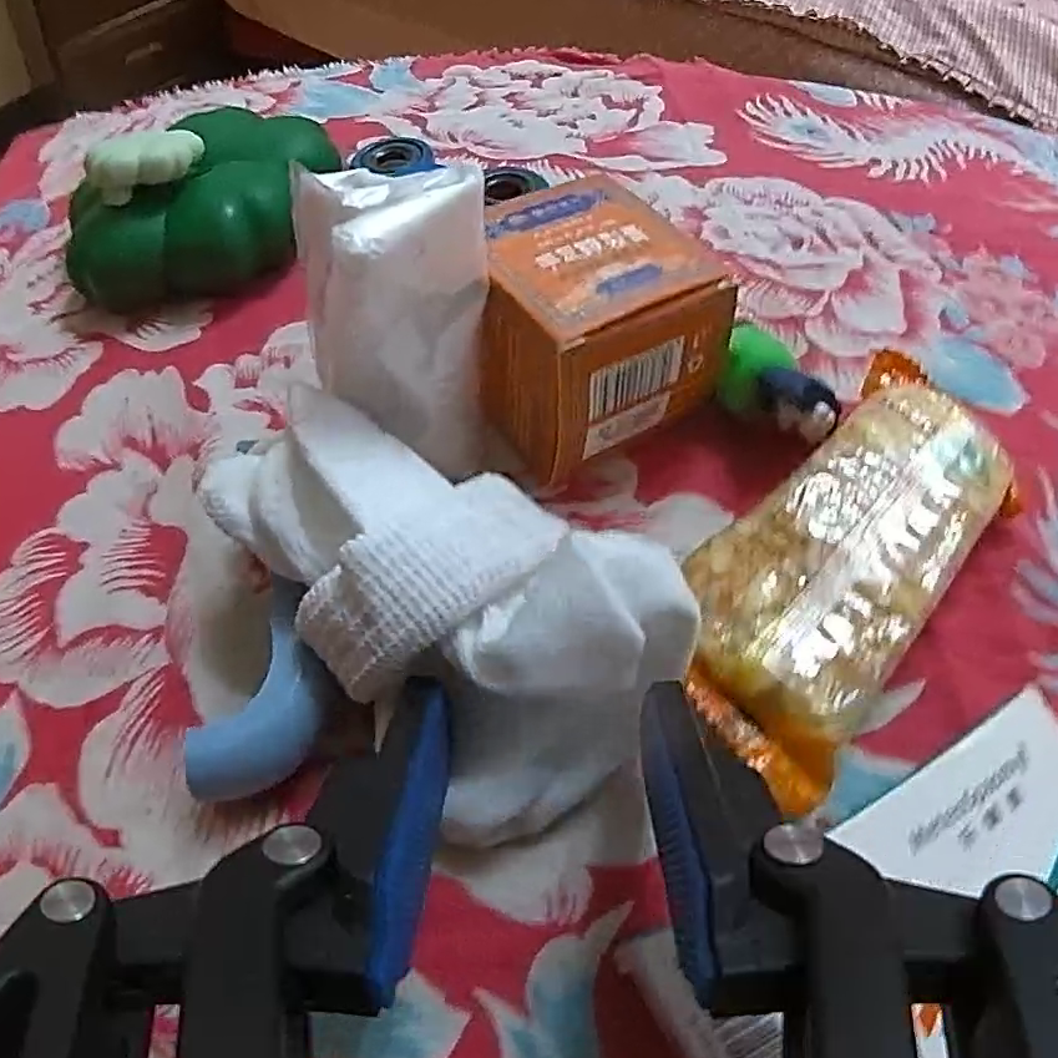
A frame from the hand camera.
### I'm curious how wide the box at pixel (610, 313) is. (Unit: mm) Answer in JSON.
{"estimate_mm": 51}

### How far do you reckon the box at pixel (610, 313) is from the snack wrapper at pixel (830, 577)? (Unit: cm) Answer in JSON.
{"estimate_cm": 6.4}

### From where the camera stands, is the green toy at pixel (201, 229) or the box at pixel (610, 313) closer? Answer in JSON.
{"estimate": "box"}

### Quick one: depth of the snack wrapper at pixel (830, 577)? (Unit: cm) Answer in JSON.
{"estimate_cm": 13.6}

